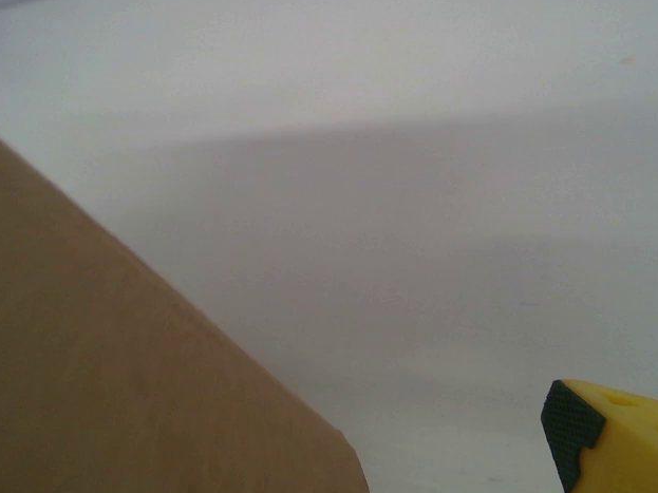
- pixel (278,12) camera range (cm): 37.7
- point-to-point distance pixel (236,12)–pixel (377,473) (cm): 41.2
- measured depth of pixel (524,64) (cm): 26.0
